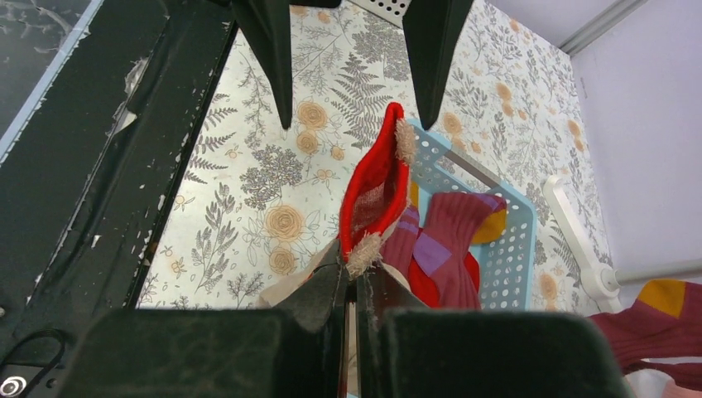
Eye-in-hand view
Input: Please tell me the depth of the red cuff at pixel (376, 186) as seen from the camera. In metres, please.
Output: 0.135 metres.
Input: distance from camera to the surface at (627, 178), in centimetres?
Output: 67.9 centimetres.
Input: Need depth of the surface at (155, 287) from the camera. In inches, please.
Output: 12.1 inches.
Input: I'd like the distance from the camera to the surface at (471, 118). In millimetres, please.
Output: 595 millimetres.
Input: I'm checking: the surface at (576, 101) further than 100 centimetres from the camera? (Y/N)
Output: N.
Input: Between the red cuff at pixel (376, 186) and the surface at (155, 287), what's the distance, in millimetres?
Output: 263 millimetres.
